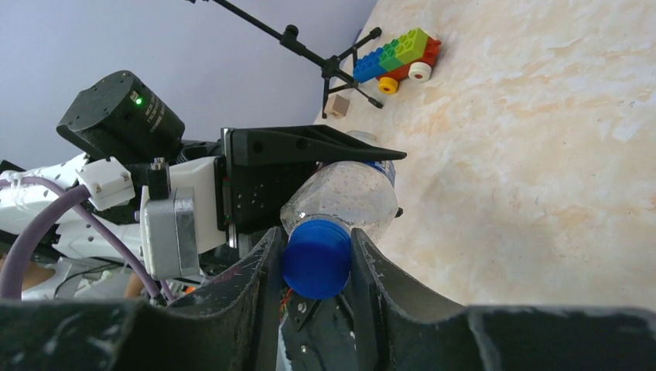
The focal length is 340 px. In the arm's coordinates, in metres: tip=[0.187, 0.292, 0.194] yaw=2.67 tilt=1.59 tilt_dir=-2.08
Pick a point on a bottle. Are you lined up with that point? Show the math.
Bottle: pixel (345, 200)
Going straight down, the gripper lands at: (534, 322)
Offset right in the image ≈ -0.003 m
Offset up in the image ≈ 0.031 m
Image right, in the arm's axes = (cos(yaw), sin(yaw)) = (cos(2.67), sin(2.67)) = (-0.891, 0.454)
Image up, in the arm's axes = (-sin(yaw), cos(yaw)) = (-0.454, -0.891)
Move = offset right · image right + offset up · image up = -0.003 · (-0.891, 0.454) + 0.031 · (-0.454, -0.891) = (-0.011, -0.029) m
New position = tip + move = (0.187, 0.292) + (-0.011, -0.029) = (0.176, 0.263) m
Distance to move = √((-0.011)² + (-0.029)²) = 0.031 m
Lined up (within 0.02 m)? 0.031 ≥ 0.02, so no
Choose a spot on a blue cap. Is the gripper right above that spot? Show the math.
Blue cap: pixel (317, 251)
Going straight down, the gripper lands at: (534, 322)
Offset right in the image ≈ 0.005 m, ignoring height (the point only appears left of the landing spot because of the viewpoint)
Offset up in the image ≈ -0.013 m, ignoring height (the point only appears above the landing spot because of the viewpoint)
Image right, in the arm's axes = (cos(yaw), sin(yaw)) = (cos(2.67), sin(2.67)) = (-0.891, 0.454)
Image up, in the arm's axes = (-sin(yaw), cos(yaw)) = (-0.454, -0.891)
Move = offset right · image right + offset up · image up = 0.005 · (-0.891, 0.454) + (-0.013) · (-0.454, -0.891) = (0.001, 0.014) m
New position = tip + move = (0.187, 0.292) + (0.001, 0.014) = (0.188, 0.306) m
Distance to move = √(0.001² + 0.014²) = 0.014 m
Lined up (within 0.02 m)? 0.014 < 0.02, so yes
